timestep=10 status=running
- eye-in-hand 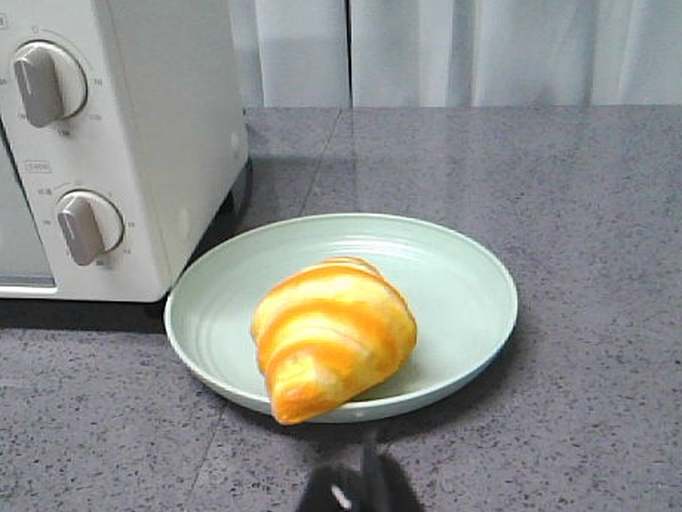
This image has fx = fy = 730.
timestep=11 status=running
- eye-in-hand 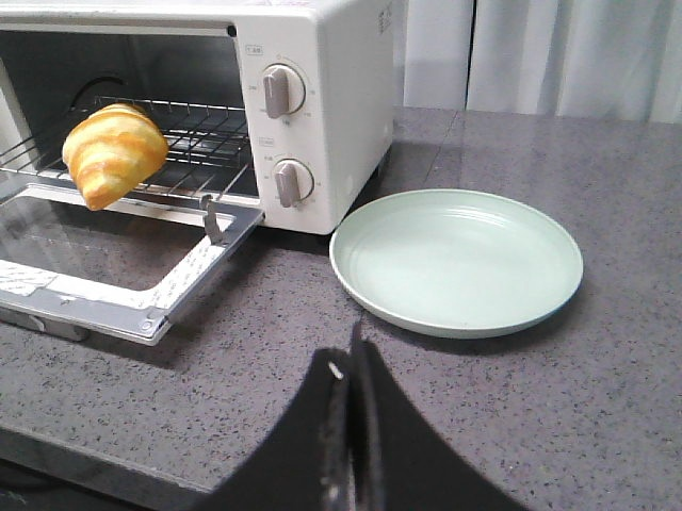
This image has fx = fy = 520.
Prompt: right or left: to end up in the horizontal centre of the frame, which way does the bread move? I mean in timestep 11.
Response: Right

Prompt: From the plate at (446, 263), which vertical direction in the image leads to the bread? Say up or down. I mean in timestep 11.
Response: Up

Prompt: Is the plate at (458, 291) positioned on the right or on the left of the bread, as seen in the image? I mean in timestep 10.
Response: Right

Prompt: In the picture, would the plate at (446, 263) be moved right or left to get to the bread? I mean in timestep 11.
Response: Left

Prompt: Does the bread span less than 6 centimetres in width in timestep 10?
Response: No

